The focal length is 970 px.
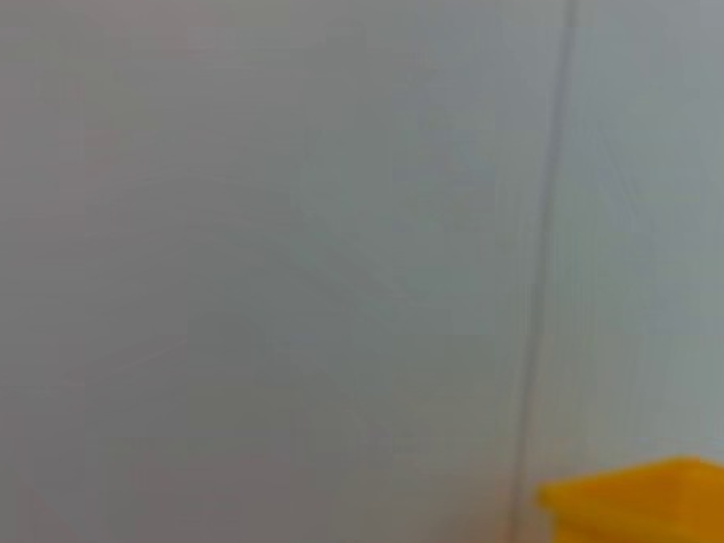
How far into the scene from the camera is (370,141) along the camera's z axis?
44.0 centimetres

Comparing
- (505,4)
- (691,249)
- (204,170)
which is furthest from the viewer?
(691,249)

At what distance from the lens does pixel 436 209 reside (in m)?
0.475

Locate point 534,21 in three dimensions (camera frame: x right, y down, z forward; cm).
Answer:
(9.0, -13.0, 51.4)

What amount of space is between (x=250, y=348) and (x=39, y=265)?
98mm

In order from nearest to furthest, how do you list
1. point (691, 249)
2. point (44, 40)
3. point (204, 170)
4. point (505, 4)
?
point (44, 40) → point (204, 170) → point (505, 4) → point (691, 249)

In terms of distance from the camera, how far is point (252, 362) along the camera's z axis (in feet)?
1.330

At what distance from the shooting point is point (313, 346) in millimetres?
428

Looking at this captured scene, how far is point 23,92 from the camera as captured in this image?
0.330 metres

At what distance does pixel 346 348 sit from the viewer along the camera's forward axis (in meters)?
0.443

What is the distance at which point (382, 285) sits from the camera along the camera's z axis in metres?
0.455

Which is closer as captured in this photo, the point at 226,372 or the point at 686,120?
the point at 226,372

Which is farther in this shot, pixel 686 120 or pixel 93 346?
pixel 686 120

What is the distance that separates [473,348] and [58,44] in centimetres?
26.1

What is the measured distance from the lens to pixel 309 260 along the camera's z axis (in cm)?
42.2

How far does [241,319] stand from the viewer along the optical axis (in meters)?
0.399

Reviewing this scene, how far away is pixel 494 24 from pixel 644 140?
0.518ft

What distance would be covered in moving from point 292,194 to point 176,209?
5.6 centimetres

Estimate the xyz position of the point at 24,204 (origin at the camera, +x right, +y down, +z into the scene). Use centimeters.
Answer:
(-11.3, -2.2, 33.4)

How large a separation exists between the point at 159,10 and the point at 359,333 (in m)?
0.167

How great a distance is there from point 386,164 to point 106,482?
0.611ft

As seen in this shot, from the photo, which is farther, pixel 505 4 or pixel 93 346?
pixel 505 4

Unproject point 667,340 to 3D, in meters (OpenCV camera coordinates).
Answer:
(0.204, 0.046, 0.648)
